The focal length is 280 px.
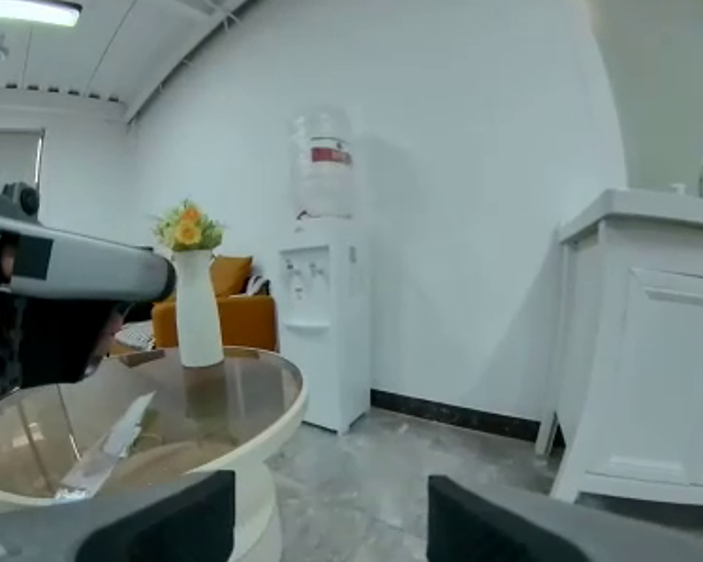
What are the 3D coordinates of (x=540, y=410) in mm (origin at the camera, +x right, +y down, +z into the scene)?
(729, 461, 901)

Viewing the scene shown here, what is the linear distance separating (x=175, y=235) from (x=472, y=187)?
101.6 cm

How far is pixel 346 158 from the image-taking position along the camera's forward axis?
1.145 m

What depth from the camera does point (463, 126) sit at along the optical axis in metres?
1.065

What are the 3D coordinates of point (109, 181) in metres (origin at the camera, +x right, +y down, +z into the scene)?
(-2.780, -1.297, 2.672)

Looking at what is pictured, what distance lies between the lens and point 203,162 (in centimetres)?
203.6

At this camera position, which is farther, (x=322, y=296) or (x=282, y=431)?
(x=322, y=296)

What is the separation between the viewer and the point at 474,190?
3.451ft

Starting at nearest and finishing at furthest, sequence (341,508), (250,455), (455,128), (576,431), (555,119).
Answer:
(250,455) → (576,431) → (341,508) → (555,119) → (455,128)

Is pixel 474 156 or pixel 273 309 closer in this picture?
pixel 474 156

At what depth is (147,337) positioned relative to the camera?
49.07 inches

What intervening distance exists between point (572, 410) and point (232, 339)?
1450 mm

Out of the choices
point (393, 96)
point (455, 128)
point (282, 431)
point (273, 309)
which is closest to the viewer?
point (282, 431)

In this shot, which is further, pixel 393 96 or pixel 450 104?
pixel 393 96

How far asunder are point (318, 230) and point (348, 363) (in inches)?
20.84

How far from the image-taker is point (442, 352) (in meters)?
1.119

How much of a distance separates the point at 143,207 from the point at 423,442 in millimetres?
3512

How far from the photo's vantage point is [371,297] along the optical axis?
128.8 centimetres

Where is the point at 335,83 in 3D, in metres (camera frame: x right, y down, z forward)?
(-0.068, -1.034, 1.373)

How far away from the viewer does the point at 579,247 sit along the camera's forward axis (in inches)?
28.75

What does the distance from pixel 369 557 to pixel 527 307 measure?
93.7cm

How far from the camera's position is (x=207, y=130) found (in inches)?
79.23

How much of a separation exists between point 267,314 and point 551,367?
4.645 feet
